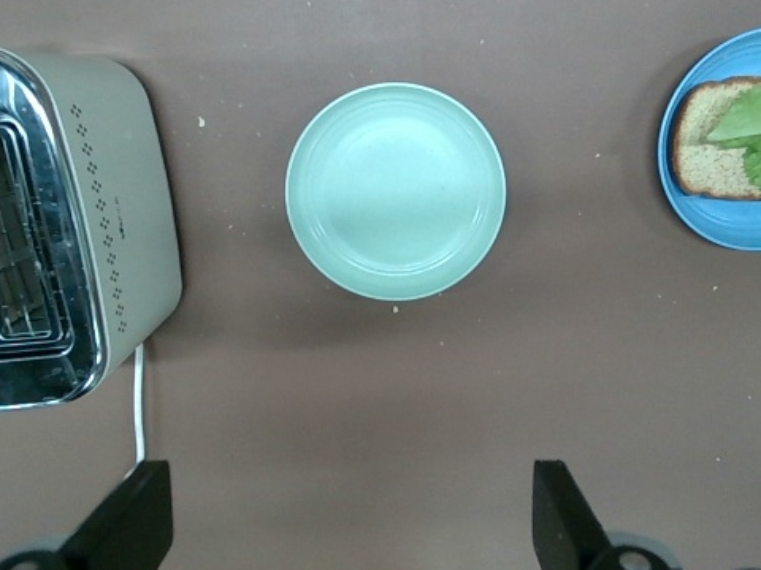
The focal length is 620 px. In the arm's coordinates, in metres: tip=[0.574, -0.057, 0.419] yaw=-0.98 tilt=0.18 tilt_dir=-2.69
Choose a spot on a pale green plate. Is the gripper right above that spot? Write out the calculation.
Pale green plate: at (395, 190)
Going straight down, the gripper lands at: (393, 187)
Error right in the picture ~ 0.003 m
Error up in the picture ~ -0.003 m
Picture right, in the arm's axes = (cos(yaw), sin(yaw)) = (cos(-0.98), sin(-0.98)) = (0.557, -0.830)
Picture up, in the arm's axes = (-sin(yaw), cos(yaw)) = (0.830, 0.557)
Move = error right * picture right + error up * picture up = 0.003 * (0.557, -0.830) + (-0.003) * (0.830, 0.557) = (-0.001, -0.004) m
Target = tip + move = (0.574, -0.057) + (-0.001, -0.004) = (0.573, -0.061) m
Length of the move = sqrt((-0.001)**2 + (-0.004)**2) = 0.004 m
Lined up (within 0.02 m)? 0.004 < 0.02, so yes
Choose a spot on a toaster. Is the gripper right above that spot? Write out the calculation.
Toaster: at (119, 203)
Going straight down, the gripper lands at: (393, 187)
Error right in the picture ~ -0.204 m
Error up in the picture ~ 0.012 m (measured in the arm's xy plane; from this camera angle, the point appears below the landing spot)
Picture right, in the arm's axes = (cos(yaw), sin(yaw)) = (cos(-0.98), sin(-0.98)) = (0.557, -0.830)
Picture up, in the arm's axes = (-sin(yaw), cos(yaw)) = (0.830, 0.557)
Move = error right * picture right + error up * picture up = -0.204 * (0.557, -0.830) + 0.012 * (0.830, 0.557) = (-0.104, 0.176) m
Target = tip + move = (0.574, -0.057) + (-0.104, 0.176) = (0.470, 0.119) m
Length of the move = sqrt((-0.104)**2 + 0.176**2) = 0.204 m
Lined up (within 0.02 m)? 0.204 >= 0.02, so no
